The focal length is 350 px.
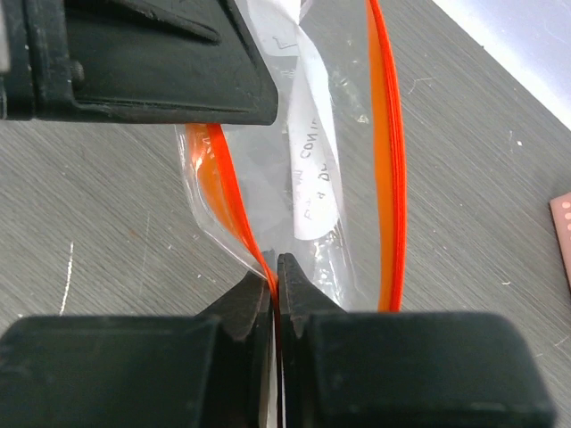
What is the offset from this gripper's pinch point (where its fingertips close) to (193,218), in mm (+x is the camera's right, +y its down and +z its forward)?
(-74, -17, 157)

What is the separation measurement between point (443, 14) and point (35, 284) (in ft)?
2.005

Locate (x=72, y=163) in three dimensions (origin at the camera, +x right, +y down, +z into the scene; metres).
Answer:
(-0.173, -0.045, 0.289)

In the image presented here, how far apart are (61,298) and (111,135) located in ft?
0.465

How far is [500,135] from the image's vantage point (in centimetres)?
47.4

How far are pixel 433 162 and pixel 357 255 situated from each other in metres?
0.165

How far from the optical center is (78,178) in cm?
28.7

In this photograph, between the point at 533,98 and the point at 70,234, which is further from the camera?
the point at 533,98

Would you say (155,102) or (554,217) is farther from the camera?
(554,217)

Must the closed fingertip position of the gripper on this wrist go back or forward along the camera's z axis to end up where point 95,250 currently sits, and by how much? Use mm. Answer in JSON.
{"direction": "forward", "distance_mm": 126}

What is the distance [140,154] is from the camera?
30.9 cm

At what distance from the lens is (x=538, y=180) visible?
470 millimetres

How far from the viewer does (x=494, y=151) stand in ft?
1.509

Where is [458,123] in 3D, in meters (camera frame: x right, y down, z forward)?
(0.231, -0.123, 0.453)

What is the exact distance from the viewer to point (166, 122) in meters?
0.090

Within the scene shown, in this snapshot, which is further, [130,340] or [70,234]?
[70,234]

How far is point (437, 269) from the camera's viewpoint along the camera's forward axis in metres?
0.373

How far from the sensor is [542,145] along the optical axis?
0.495 meters

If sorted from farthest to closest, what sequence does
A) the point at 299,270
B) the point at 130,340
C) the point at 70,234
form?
the point at 70,234, the point at 299,270, the point at 130,340

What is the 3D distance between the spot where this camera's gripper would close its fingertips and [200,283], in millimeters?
161

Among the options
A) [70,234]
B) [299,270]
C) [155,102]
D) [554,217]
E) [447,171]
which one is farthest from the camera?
[554,217]

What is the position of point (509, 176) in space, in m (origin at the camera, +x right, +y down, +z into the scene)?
(0.299, -0.054, 0.453)

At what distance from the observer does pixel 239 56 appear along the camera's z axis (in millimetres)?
107

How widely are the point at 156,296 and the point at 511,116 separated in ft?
1.712

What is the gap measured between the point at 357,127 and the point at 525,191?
25.1 centimetres

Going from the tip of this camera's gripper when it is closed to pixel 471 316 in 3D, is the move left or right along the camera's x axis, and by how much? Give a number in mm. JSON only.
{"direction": "right", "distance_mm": 21}

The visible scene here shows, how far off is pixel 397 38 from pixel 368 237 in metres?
0.291
